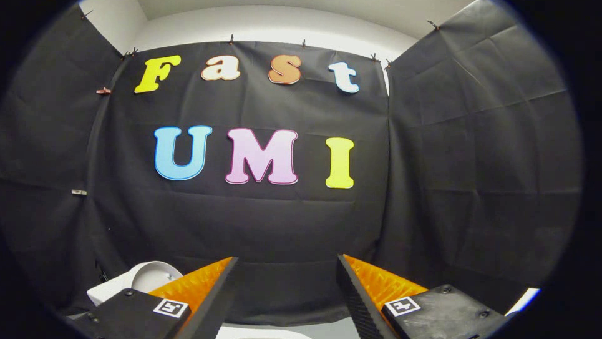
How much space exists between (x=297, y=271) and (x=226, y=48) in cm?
164.9

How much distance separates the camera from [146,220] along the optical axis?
815 millimetres

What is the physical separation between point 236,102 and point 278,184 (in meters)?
0.559

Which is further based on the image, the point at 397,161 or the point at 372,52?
the point at 372,52

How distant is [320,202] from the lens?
1.018 meters

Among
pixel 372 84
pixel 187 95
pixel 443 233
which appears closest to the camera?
pixel 443 233

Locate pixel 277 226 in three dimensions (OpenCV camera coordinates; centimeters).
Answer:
(-11.3, 32.6, 96.6)

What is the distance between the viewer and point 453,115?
0.739 metres

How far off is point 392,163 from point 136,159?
1485 millimetres

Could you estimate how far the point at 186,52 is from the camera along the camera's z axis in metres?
0.971

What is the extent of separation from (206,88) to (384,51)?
1430mm

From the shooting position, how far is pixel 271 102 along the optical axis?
3.426 ft

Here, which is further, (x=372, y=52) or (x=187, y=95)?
(x=372, y=52)

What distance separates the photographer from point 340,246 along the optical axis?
3.347 feet

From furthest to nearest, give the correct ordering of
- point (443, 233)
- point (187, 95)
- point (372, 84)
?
1. point (372, 84)
2. point (187, 95)
3. point (443, 233)

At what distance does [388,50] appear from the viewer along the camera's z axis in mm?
1307

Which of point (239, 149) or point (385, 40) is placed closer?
point (239, 149)

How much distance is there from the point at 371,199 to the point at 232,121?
90.4cm

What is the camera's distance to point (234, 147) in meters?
0.969

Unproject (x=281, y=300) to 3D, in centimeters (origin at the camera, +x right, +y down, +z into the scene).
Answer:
(-10.0, 87.8, 92.5)

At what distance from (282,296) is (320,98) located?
4.423 ft

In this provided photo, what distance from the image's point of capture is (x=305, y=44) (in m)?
1.159

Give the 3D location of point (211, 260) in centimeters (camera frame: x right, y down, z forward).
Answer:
(-46.8, 55.2, 88.2)
